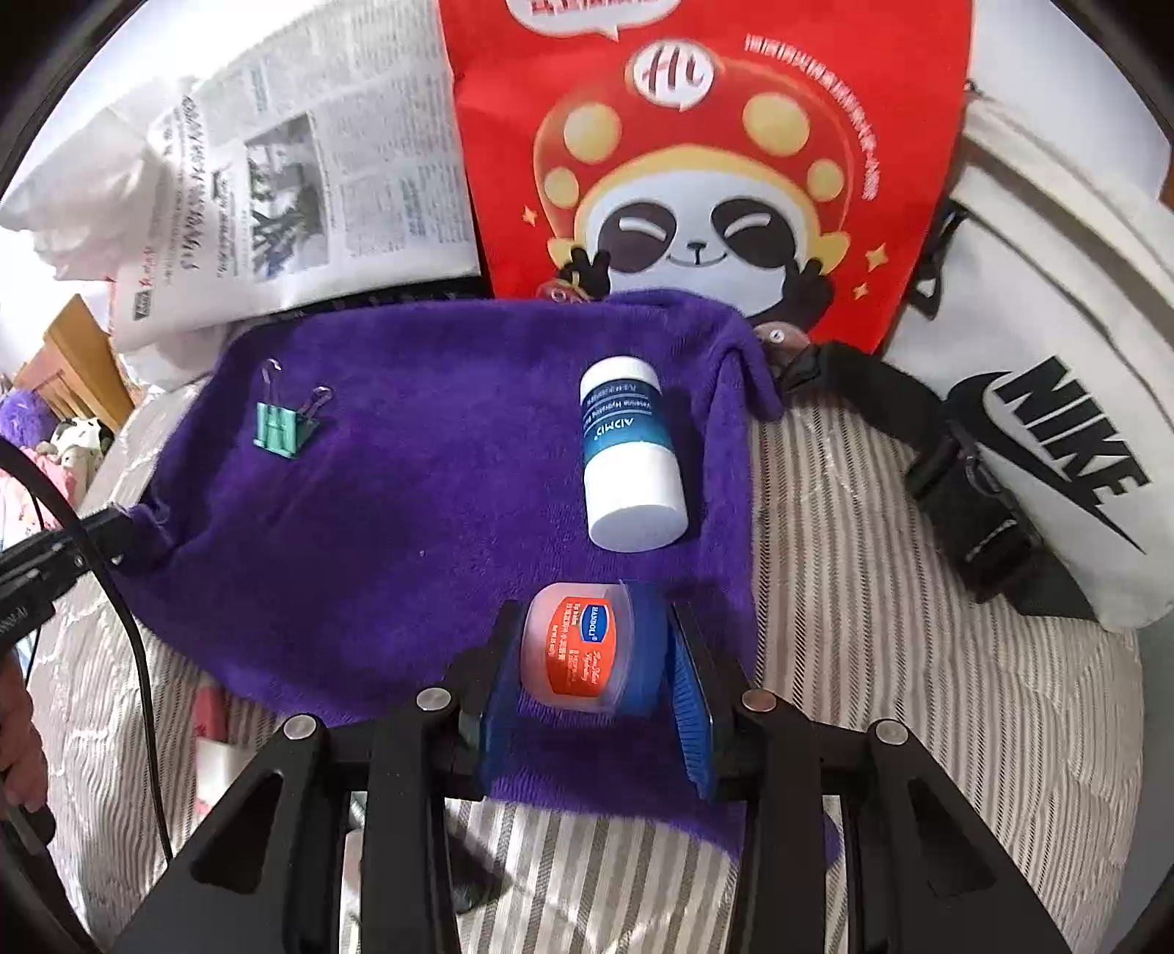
If the robot collected items in top-down order as shown in the photo, which of the bottle at (633, 492) or the small jar at (593, 641) would be collected earlier?
the bottle
If this image loads line by line from the bottom up, which of the bottle at (633, 492) or the small jar at (593, 641) appears on screen first?
the small jar
